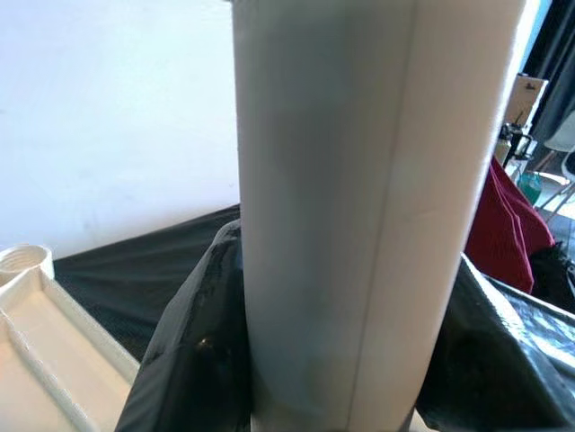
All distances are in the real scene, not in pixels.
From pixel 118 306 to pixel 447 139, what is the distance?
1.475 ft

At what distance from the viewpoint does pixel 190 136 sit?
66.7 centimetres

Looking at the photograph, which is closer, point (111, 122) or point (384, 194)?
point (384, 194)

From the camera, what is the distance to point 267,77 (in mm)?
54

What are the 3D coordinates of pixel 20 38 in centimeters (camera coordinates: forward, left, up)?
(41.9, 31.5, 20.7)

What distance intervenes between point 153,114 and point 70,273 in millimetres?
273

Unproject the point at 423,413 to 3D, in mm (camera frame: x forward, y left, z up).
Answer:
(64, -23, -34)

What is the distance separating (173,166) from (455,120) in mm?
657

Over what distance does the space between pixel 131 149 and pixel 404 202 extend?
0.598m

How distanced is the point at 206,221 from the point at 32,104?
31.7 centimetres

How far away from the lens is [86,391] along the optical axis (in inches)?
12.15

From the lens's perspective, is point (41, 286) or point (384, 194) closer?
point (384, 194)

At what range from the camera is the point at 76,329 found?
1.247 feet

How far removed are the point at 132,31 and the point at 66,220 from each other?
288 mm

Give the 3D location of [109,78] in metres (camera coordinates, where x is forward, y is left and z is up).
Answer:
(0.513, 0.260, 0.196)

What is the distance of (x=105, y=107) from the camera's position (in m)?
0.522

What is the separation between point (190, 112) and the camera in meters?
0.648

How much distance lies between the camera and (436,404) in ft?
0.201

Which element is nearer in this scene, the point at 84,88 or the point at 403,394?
the point at 403,394

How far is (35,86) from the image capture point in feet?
1.466

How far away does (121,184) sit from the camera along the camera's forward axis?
0.585 m
